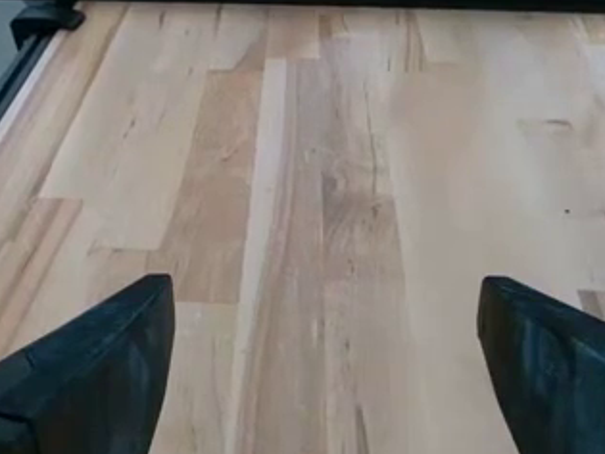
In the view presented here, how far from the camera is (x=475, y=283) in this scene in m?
0.34

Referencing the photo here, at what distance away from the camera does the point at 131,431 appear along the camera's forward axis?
84 mm

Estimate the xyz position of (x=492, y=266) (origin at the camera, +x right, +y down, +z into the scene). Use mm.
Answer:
(104, 21, 350)

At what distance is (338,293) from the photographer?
0.33m

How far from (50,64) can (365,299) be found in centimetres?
32.8

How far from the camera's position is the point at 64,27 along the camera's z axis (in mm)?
525

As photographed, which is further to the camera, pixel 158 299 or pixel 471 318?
pixel 471 318

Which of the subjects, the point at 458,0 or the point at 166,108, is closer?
the point at 166,108

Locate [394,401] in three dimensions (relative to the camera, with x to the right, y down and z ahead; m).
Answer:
(0.041, 0.079, 0.290)

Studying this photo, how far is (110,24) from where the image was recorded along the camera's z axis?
53.4cm

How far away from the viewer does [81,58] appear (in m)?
0.49

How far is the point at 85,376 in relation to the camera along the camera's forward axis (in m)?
0.07

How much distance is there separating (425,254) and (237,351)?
0.12 metres

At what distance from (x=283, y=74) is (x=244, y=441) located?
0.30 meters

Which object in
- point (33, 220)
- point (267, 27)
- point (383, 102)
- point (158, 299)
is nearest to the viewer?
point (158, 299)

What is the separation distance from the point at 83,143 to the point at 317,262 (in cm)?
18.7

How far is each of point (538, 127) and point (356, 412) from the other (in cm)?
26.2

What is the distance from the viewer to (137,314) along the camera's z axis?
3.32 inches

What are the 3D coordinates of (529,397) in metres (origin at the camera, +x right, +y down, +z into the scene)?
(0.032, 0.024, 0.092)

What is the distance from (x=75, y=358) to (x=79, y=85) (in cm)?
43.6

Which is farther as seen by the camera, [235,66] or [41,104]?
[235,66]

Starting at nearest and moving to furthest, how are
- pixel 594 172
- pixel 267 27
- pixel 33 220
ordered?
pixel 33 220
pixel 594 172
pixel 267 27

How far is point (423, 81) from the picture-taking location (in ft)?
1.58
